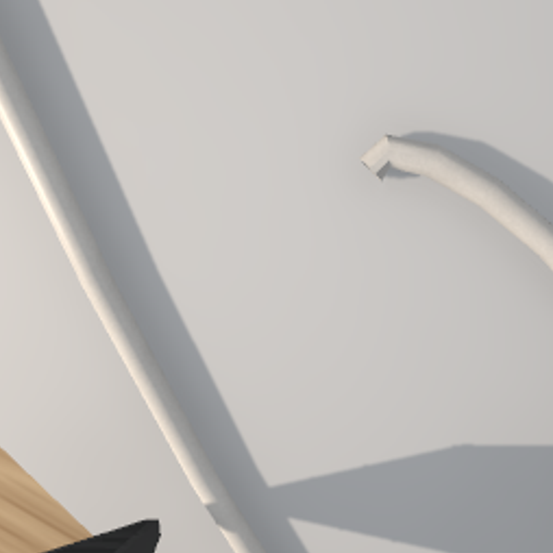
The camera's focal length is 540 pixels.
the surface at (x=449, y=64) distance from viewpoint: 11.0 centimetres.
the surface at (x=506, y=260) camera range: 11.5 centimetres.
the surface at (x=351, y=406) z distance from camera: 12.6 centimetres.
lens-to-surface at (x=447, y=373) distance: 12.1 centimetres.
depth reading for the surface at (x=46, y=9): 11.9 centimetres.
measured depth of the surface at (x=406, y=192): 11.5 centimetres.
